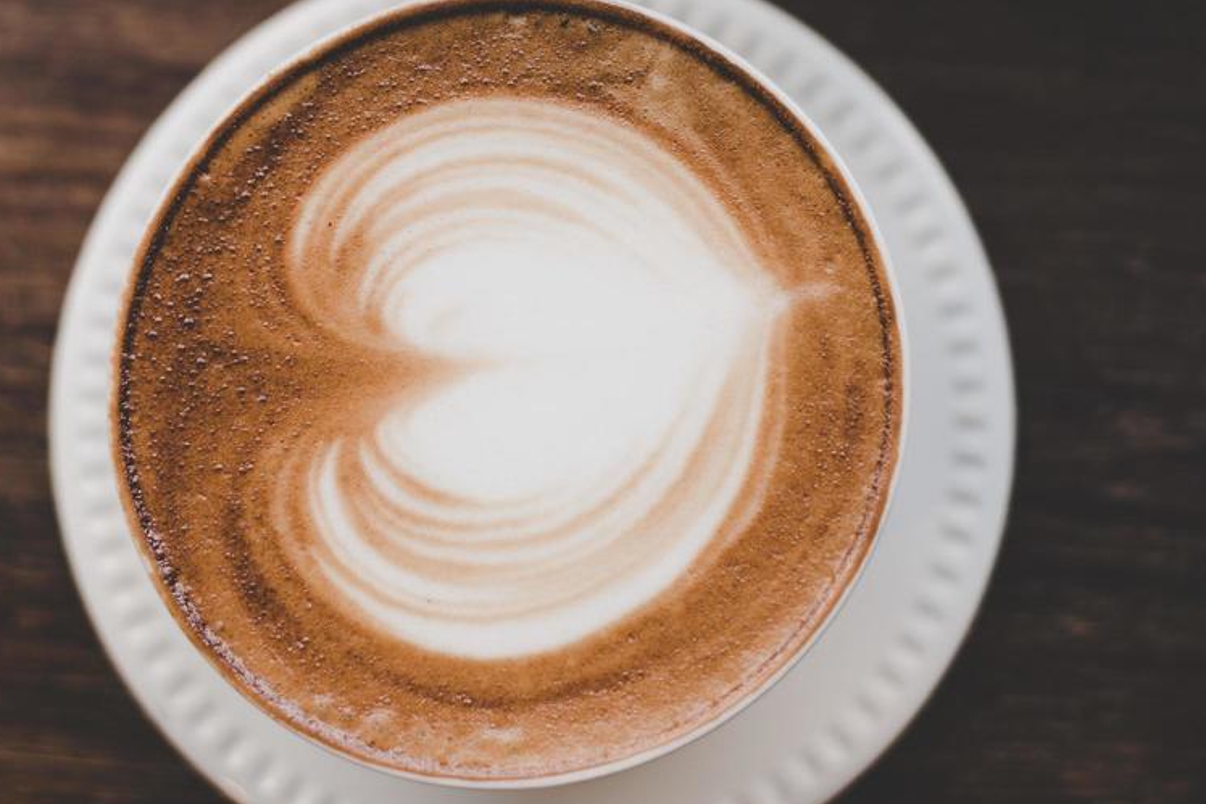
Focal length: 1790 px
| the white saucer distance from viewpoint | 25cm |
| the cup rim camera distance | 22cm |
